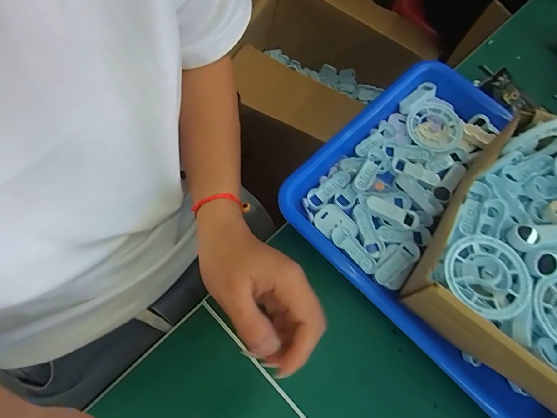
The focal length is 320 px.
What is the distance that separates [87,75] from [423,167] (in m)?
0.295

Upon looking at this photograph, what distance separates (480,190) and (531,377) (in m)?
0.135

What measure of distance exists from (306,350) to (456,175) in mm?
228

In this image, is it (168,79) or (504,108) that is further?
(504,108)

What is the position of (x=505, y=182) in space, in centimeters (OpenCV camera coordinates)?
(18.6, -2.2, 26.2)

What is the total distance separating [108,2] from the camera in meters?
0.174

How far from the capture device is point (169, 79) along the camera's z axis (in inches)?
8.51

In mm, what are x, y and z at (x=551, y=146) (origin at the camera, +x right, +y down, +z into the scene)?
(227, -52, 265)

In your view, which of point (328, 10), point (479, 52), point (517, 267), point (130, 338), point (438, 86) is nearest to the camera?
point (517, 267)

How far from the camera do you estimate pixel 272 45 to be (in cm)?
81.1

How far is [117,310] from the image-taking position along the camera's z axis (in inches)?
12.32

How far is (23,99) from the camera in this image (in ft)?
0.574

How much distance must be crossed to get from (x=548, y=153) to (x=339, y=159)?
0.176 m

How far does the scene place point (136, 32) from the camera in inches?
7.44

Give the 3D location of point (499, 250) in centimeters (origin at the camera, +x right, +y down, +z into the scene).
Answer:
(16.0, 3.0, 23.1)

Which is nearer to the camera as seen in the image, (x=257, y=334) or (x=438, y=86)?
(x=257, y=334)

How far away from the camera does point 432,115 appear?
34.4 centimetres

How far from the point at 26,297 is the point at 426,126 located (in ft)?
1.273

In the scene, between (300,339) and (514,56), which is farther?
(514,56)

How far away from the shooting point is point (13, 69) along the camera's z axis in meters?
0.165

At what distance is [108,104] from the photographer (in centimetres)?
20.3

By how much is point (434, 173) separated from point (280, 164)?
24.3cm

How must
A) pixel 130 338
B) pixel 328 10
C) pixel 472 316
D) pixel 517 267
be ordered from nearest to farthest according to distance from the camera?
pixel 472 316
pixel 517 267
pixel 130 338
pixel 328 10
